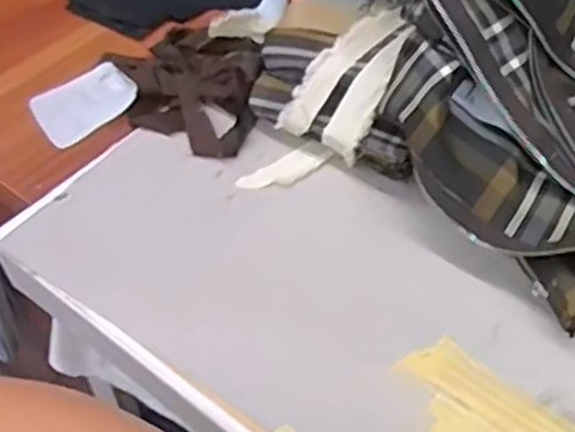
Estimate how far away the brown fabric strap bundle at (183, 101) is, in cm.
65.2
